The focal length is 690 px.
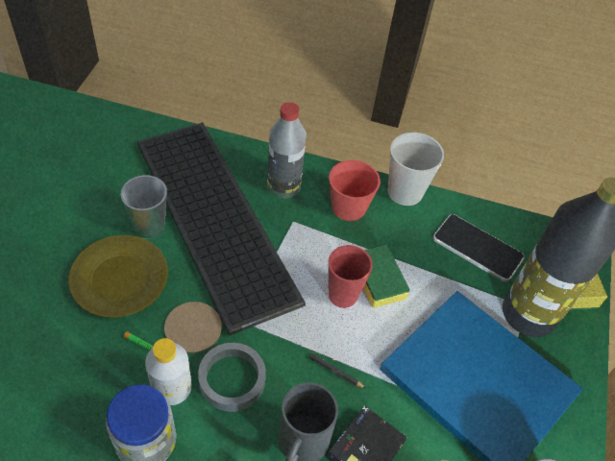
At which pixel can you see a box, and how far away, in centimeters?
[367, 440], 94.6 centimeters

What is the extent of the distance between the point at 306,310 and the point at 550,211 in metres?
1.30

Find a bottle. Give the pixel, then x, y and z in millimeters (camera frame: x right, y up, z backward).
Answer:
(169, 371), at (-183, -187, -909)

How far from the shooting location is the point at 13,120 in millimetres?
1287

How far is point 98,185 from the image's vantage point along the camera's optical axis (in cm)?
120.9

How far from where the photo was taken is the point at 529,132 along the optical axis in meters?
2.34

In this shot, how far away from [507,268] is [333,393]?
373 mm

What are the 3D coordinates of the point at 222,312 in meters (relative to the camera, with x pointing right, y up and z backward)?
(-0.131, -0.126, -1.058)

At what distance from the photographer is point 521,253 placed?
1182 millimetres

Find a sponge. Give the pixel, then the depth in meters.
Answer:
[384,279], 1.101 meters

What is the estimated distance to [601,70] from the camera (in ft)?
8.40

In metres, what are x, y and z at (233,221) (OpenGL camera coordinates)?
(-0.126, 0.015, -1.160)

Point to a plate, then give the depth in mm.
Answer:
(118, 276), 1096 mm

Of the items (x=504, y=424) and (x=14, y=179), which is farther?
(x=14, y=179)

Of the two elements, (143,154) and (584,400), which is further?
(143,154)

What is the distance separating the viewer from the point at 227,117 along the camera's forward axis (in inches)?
89.53

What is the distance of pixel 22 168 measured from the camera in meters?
1.22

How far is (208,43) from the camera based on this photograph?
2493 mm

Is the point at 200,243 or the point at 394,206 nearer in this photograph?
the point at 200,243

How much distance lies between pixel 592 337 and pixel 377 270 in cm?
35.1

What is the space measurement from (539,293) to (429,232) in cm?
24.5
